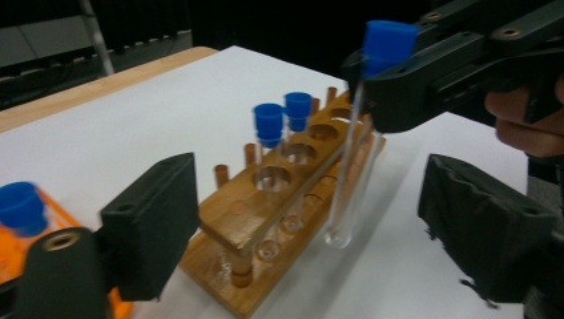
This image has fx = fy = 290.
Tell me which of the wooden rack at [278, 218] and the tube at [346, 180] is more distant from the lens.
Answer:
wooden rack
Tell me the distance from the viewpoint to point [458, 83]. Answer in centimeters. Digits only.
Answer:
10
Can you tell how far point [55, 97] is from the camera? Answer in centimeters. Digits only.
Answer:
42
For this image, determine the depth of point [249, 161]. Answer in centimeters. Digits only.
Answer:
21
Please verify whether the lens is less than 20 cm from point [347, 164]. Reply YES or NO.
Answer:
YES
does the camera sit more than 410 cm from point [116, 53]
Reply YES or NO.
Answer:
NO
